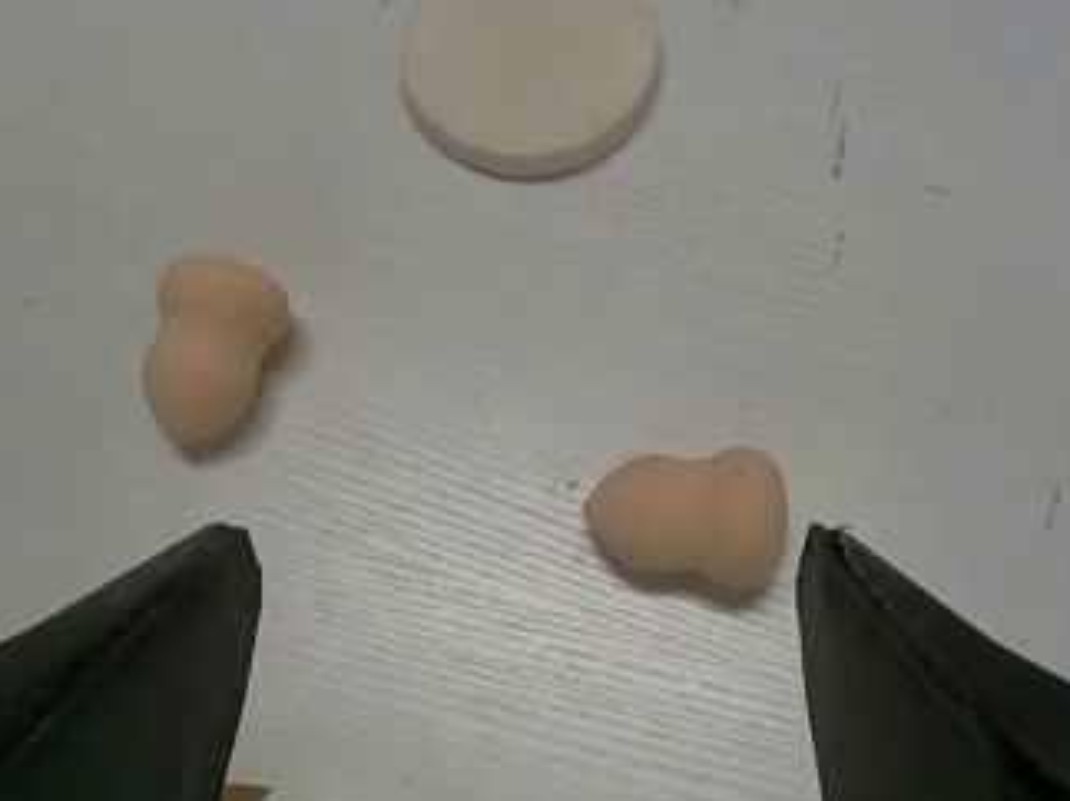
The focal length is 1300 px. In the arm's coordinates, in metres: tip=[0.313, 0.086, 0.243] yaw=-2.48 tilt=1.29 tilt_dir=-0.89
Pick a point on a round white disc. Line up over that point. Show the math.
Round white disc: at (531, 41)
Spot straight below the gripper: (597, 796)
Error right in the image ~ -0.022 m
Error up in the image ~ 0.242 m
Image right, in the arm's axes = (cos(yaw), sin(yaw)) = (cos(-2.48), sin(-2.48)) = (-0.789, -0.614)
Image up, in the arm's axes = (-sin(yaw), cos(yaw)) = (0.614, -0.789)
Move = error right * image right + error up * image up = -0.022 * (-0.789, -0.614) + 0.242 * (0.614, -0.789) = (0.166, -0.177) m
Target = tip + move = (0.313, 0.086) + (0.166, -0.177) = (0.479, -0.091) m
Distance to move = sqrt(0.166**2 + (-0.177)**2) = 0.243 m
Already lined up (within 0.02 m)? 0.243 >= 0.02, so no
